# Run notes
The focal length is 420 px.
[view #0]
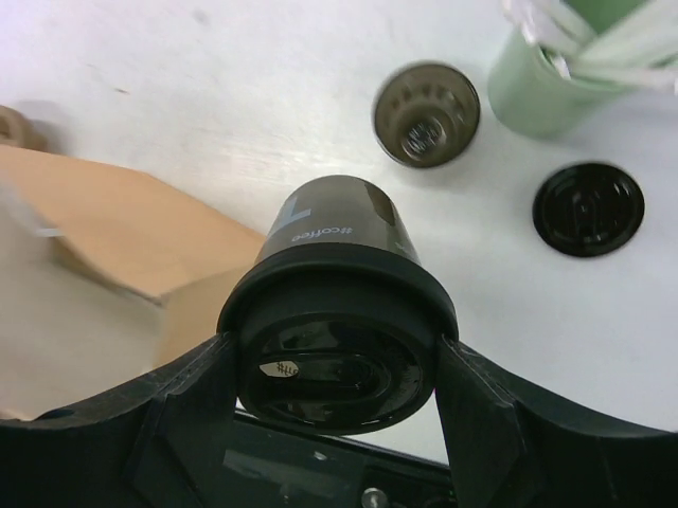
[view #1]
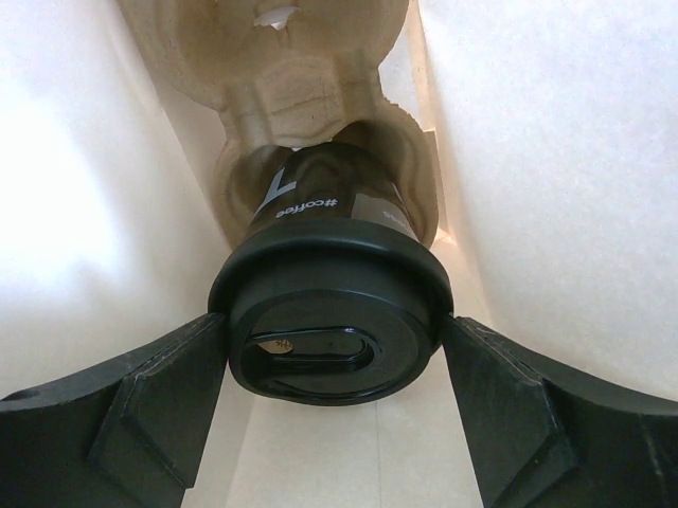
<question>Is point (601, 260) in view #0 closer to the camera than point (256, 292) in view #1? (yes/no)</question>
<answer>no</answer>
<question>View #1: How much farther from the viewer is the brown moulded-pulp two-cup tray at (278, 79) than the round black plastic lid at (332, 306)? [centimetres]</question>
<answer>3.2</answer>
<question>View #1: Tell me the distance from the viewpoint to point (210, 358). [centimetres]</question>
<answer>11.1</answer>
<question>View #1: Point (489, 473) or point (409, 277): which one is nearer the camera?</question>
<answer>point (489, 473)</answer>
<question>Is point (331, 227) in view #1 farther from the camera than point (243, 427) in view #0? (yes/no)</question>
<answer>no</answer>
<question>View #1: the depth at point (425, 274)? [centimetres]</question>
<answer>12.0</answer>
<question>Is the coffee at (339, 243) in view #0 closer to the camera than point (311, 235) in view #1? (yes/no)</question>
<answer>no</answer>
